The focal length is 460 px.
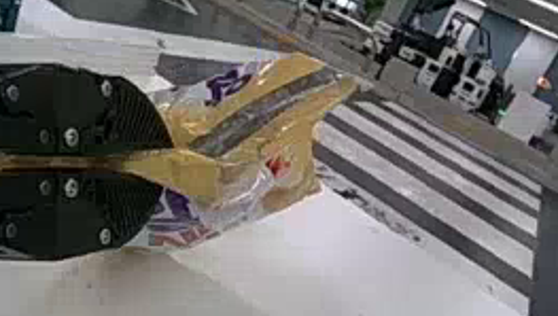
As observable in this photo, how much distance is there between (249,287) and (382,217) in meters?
2.340

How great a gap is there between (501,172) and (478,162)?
11.77 inches

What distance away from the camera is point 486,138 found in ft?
21.654

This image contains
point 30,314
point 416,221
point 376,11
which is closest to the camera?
point 30,314

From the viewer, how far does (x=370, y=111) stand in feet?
17.003

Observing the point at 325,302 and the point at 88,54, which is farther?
the point at 88,54

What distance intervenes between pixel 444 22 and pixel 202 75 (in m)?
8.573

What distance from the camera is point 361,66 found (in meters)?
7.454

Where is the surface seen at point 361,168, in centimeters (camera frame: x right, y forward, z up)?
(59.3, 326.0, -7.6)

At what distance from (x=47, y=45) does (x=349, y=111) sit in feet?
13.955

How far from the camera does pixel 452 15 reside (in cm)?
1038.6

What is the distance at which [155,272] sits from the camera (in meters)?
0.363

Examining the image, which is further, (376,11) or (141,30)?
(376,11)

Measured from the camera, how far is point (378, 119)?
197.32 inches

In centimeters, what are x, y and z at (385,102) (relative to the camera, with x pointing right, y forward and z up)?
(141.9, 607.8, 73.6)

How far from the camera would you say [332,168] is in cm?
300.9

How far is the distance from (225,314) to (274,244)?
12.1cm

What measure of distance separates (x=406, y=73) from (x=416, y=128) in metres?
1.591

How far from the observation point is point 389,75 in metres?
6.713

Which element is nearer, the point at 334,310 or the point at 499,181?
the point at 334,310

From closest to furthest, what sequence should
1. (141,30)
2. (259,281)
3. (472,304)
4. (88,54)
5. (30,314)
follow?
(30,314)
(259,281)
(472,304)
(88,54)
(141,30)

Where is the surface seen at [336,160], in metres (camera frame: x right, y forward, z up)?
(0.402, 3.196, -0.015)

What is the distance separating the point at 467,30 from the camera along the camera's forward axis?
420.18 inches
